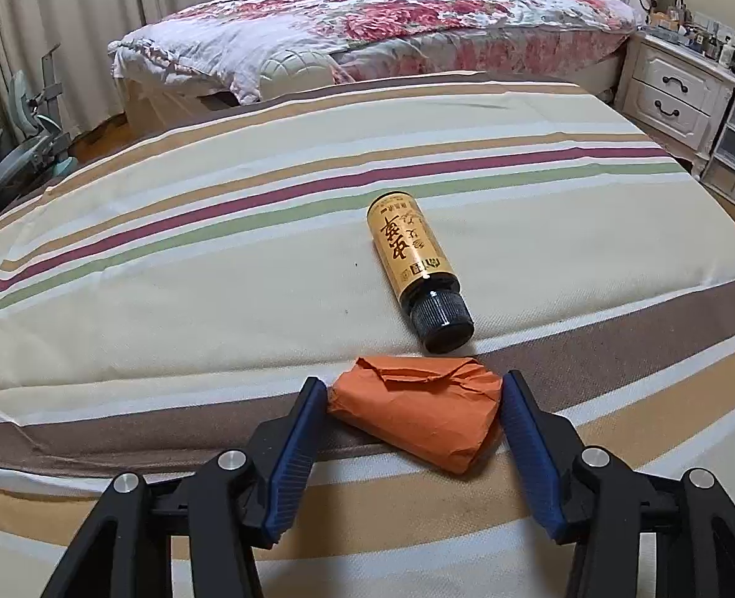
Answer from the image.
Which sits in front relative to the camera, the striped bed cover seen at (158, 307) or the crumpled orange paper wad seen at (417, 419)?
the crumpled orange paper wad

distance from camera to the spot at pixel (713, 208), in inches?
6.7 in

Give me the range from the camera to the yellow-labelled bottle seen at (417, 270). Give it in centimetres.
13.4 cm

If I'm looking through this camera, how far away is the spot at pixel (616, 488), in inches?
2.3 in

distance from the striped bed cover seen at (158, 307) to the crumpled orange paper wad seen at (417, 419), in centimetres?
12.9 cm

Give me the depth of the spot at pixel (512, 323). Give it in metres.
0.140 m

